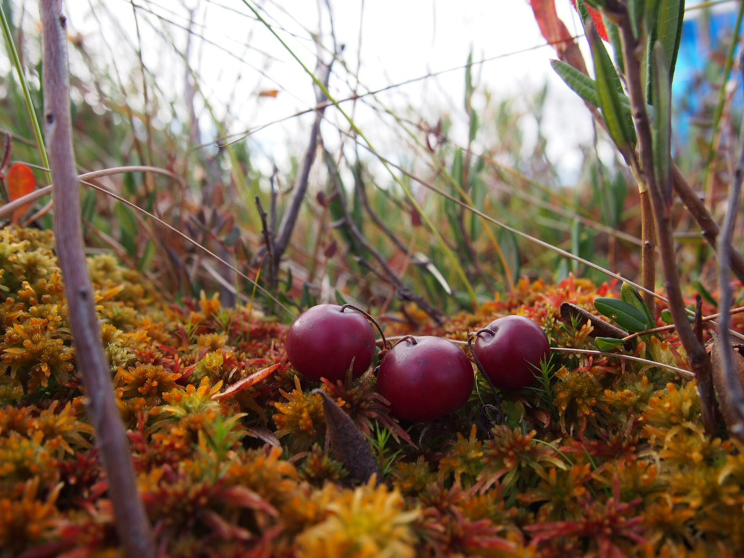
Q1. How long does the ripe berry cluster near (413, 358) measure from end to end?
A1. 37mm

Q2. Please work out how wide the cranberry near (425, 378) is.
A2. 11mm

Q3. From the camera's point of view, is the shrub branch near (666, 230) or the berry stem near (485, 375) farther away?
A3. The berry stem

